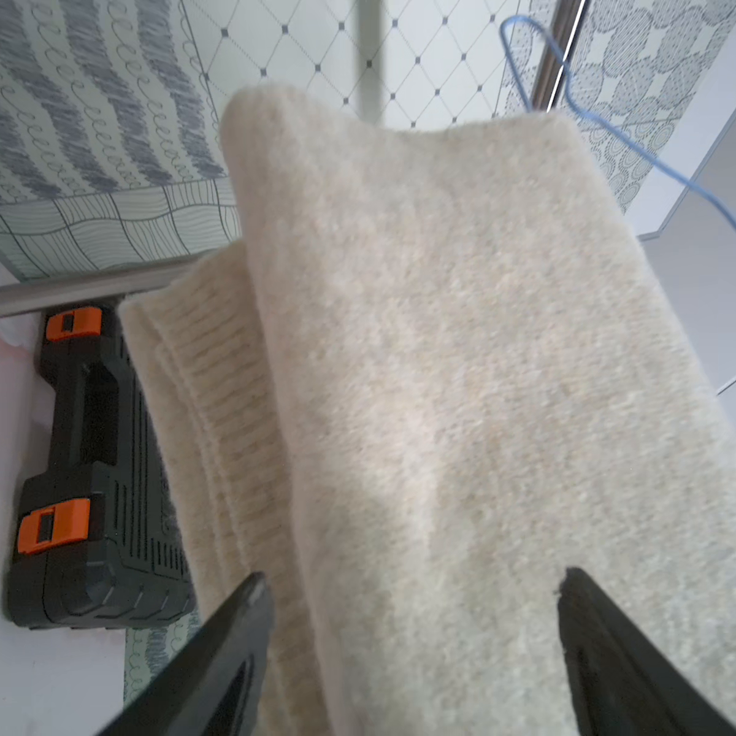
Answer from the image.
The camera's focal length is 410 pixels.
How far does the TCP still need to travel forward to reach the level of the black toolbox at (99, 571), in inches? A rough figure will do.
Around 8in
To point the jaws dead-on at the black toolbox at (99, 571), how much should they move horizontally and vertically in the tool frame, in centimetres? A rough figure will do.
Left by 30cm, down by 25cm
